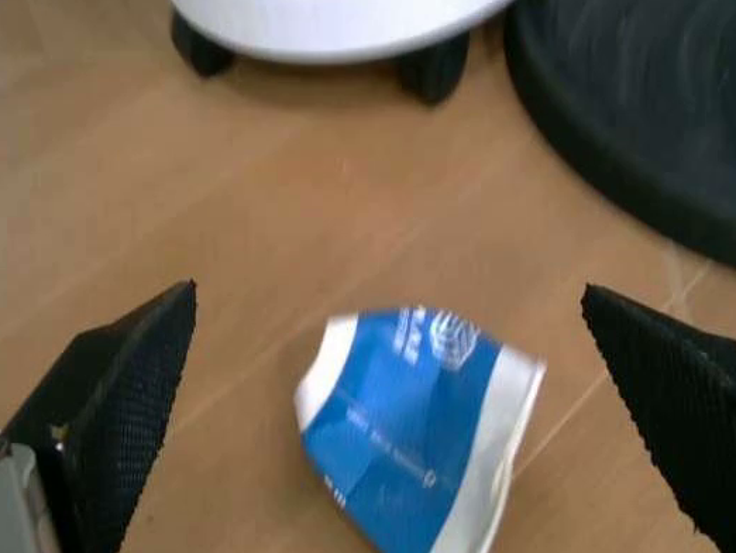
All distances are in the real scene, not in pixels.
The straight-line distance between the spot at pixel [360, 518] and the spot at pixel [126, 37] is 48 cm.
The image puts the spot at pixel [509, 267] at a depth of 31 cm.
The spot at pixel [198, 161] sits 38 cm from the camera.
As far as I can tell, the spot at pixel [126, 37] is 49 cm from the camera.
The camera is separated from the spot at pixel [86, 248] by 35 cm.
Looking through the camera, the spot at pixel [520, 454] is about 25 cm away.
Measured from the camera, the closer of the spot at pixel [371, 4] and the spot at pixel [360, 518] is the spot at pixel [360, 518].
